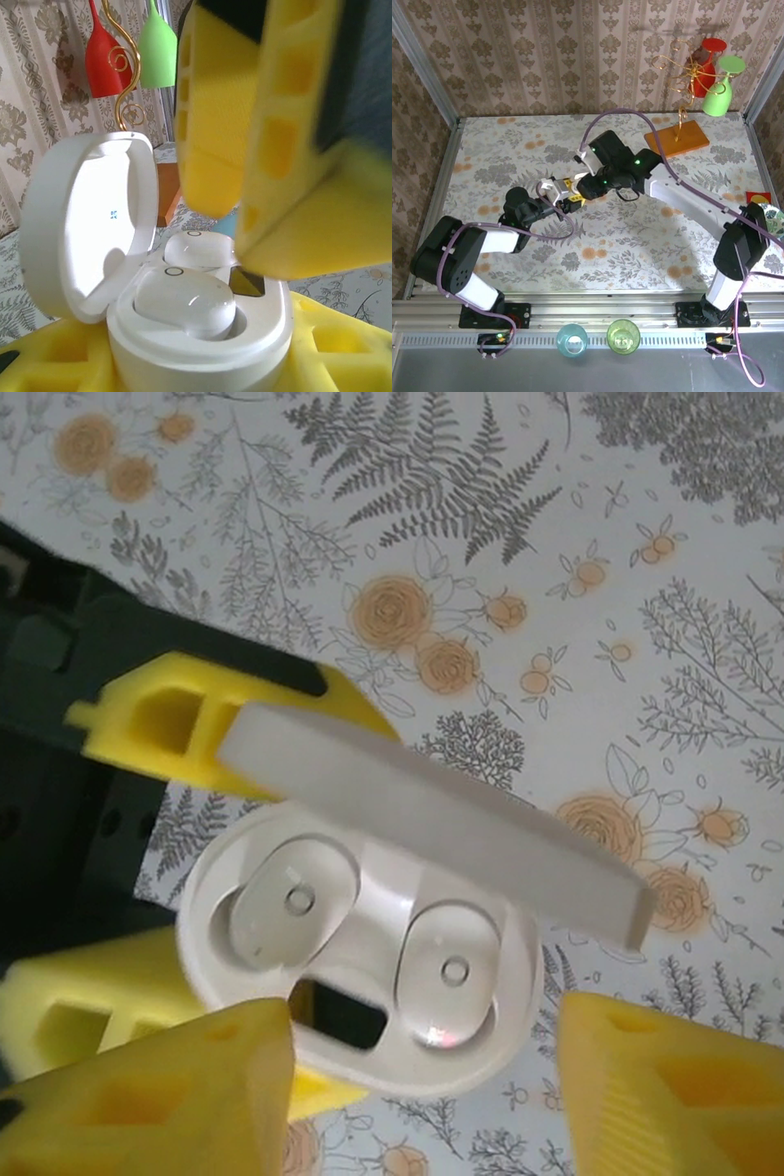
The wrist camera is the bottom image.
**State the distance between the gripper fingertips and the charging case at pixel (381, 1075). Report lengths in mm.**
14 mm away.

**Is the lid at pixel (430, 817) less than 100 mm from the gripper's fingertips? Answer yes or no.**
Yes.

